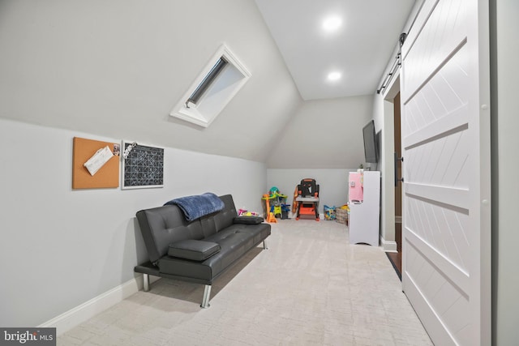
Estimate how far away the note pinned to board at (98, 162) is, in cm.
202.5
